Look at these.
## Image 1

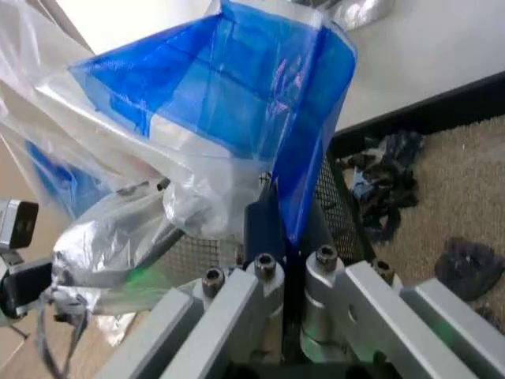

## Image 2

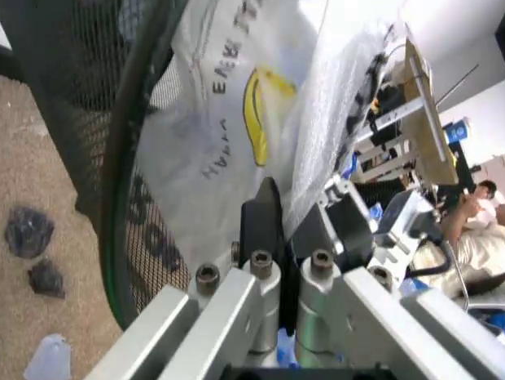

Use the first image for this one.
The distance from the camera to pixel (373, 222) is 16.6 inches.
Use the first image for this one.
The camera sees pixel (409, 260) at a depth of 13.8 inches.
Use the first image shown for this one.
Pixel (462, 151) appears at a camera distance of 14.9 inches.
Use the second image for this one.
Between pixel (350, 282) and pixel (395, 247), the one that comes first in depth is pixel (350, 282).
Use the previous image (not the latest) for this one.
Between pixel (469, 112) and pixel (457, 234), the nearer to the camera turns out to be pixel (457, 234).
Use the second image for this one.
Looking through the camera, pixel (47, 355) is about 15.3 inches away.
